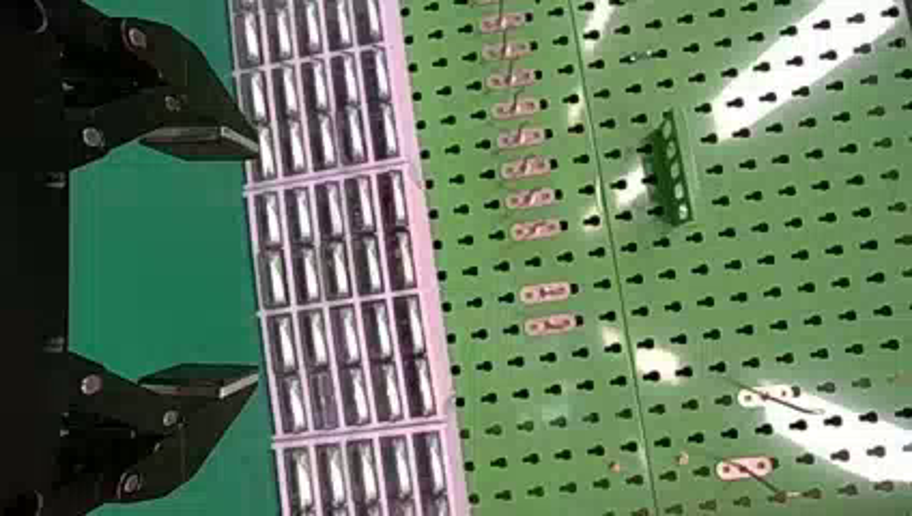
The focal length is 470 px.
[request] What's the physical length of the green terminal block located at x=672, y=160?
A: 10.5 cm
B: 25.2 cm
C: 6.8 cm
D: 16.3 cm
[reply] D
